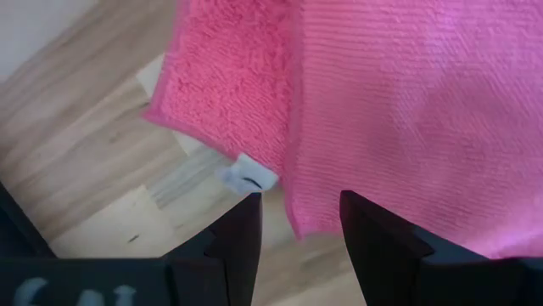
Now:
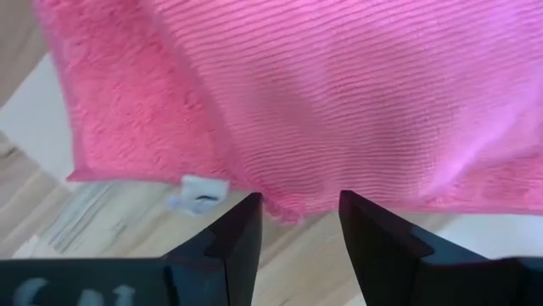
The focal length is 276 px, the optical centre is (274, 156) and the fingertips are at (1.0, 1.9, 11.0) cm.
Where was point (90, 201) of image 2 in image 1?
[200, 167]
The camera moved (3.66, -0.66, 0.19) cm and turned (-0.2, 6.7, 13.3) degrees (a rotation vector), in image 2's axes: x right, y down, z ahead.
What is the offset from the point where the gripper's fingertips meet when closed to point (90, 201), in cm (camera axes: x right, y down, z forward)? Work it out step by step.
In image 1: (200, 167)
Lens distortion: small
Without the rotation = (200, 167) rotated by (0.2, -6.7, -13.3) degrees = (169, 188)
Shift in x = 169 − 90 = 79 px
Pixels from centre = 169 − 274 = -105 px
Depth = (focal length × move right − pixels from centre × move ahead) ÷ shift = (276 × 3.66 − (-105) × 0.19) ÷ 79 = (1010.16 − (-19.95)) ÷ 79 = 1030.11 ÷ 79 = 13.0 cm
Right of the camera ≈ -8.8 cm
Down from the camera ≈ 2.2 cm
Offset = (right, down, depth) − fingertips = (-8.8, 2.2, 13.0) − (1.0, 1.9, 11.0) = (-9.8, 0.3, 2.0) cm
Would the fingertips close on that exact spot? no
